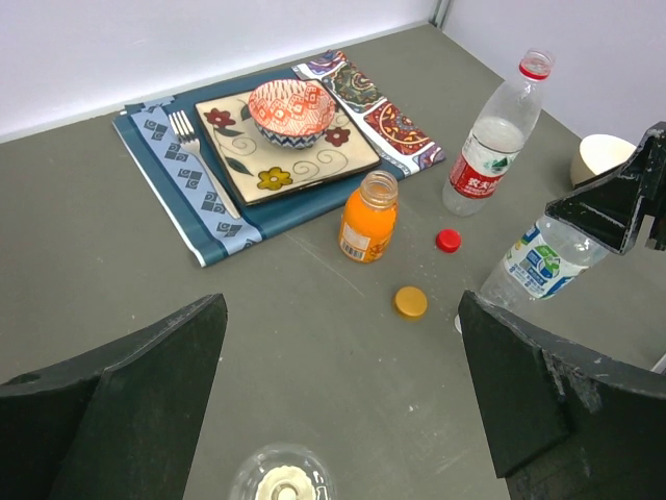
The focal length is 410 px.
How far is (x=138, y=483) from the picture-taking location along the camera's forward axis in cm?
9.0

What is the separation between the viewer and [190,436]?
119 millimetres

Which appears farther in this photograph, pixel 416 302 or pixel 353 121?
pixel 353 121

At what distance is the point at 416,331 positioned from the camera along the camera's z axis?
0.469 metres

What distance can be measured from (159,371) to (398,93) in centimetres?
70.2

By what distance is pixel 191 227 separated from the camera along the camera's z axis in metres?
0.500

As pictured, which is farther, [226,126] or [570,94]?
[570,94]

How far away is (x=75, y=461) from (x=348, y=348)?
0.388 m

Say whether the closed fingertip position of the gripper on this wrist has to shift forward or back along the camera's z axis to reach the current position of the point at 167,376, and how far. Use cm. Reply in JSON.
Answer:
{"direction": "back", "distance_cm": 4.6}

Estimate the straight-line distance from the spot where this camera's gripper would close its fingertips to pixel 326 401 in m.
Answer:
0.297

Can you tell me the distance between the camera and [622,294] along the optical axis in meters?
0.538

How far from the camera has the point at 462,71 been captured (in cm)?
78.0

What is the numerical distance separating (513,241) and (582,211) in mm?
218

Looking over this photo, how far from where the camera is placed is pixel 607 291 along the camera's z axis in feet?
1.763

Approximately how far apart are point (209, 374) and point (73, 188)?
49.4cm

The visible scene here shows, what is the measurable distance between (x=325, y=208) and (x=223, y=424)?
0.931ft

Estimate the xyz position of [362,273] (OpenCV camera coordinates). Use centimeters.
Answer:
(3.0, 2.8, 50.1)

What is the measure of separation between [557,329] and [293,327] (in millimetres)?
321

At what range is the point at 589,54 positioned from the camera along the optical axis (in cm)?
69.1

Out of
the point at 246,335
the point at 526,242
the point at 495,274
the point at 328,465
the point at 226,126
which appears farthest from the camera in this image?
the point at 226,126

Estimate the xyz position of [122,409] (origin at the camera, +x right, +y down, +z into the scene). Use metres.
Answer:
(-0.045, 0.033, 0.083)

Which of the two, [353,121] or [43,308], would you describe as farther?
[353,121]

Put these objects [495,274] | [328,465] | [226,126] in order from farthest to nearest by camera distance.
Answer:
1. [226,126]
2. [495,274]
3. [328,465]

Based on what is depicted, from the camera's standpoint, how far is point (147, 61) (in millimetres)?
605

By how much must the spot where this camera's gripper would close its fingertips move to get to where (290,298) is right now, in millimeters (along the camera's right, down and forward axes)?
(-56, 36, 321)

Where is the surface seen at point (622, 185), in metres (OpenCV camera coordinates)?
(0.218, -0.050, 0.309)

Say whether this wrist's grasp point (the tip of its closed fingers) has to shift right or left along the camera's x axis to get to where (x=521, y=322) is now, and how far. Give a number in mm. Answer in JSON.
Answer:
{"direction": "right", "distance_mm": 50}
